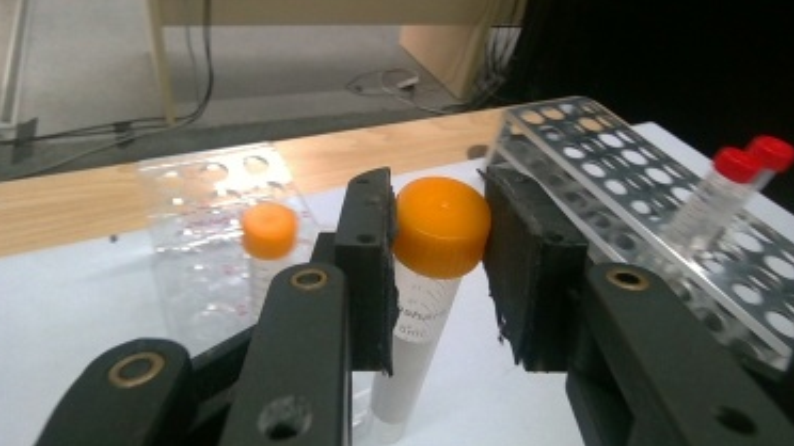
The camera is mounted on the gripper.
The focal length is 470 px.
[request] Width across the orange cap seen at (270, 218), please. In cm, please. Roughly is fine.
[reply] 2 centimetres
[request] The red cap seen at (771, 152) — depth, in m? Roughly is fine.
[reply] 0.27 metres
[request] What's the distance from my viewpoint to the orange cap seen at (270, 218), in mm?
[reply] 173 millimetres
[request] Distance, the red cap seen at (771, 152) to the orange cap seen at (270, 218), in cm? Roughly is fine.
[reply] 28 centimetres
